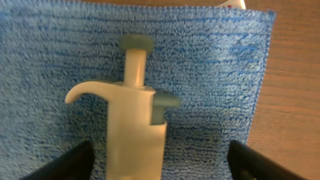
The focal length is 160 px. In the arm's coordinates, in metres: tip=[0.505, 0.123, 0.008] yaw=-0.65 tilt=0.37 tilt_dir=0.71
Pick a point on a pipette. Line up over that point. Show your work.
Pipette: at (135, 130)
Spot straight below the gripper: (157, 150)
Gap right in the image ≈ -0.012 m
Gap up in the image ≈ 0.017 m
Image right, in the arm's axes = (cos(yaw), sin(yaw)) = (cos(-0.65), sin(-0.65)) = (0.796, -0.605)
Image up, in the arm's axes = (-sin(yaw), cos(yaw)) = (0.605, 0.796)
Move = gap right × image right + gap up × image up = -0.012 × (0.796, -0.605) + 0.017 × (0.605, 0.796) = (0.001, 0.021) m
New position = tip + move = (0.505, 0.123) + (0.001, 0.021) = (0.506, 0.144) m
Distance to move = √(0.001² + 0.021²) = 0.021 m
Lined up already (within 0.02 m)? 0.021 ≥ 0.02, so no
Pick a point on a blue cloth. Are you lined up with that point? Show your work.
Blue cloth: at (215, 75)
Spot straight below the gripper: (157, 150)
Gap right in the image ≈ 0.035 m
Gap up in the image ≈ 0.045 m
Image right, in the arm's axes = (cos(yaw), sin(yaw)) = (cos(-0.65), sin(-0.65)) = (0.796, -0.605)
Image up, in the arm's axes = (-sin(yaw), cos(yaw)) = (0.605, 0.796)
Move = gap right × image right + gap up × image up = 0.035 × (0.796, -0.605) + 0.045 × (0.605, 0.796) = (0.055, 0.015) m
New position = tip + move = (0.505, 0.123) + (0.055, 0.015) = (0.560, 0.138) m
Distance to move = √(0.055² + 0.015²) = 0.057 m
Lined up (within 0.02 m)? 0.057 ≥ 0.02, so no
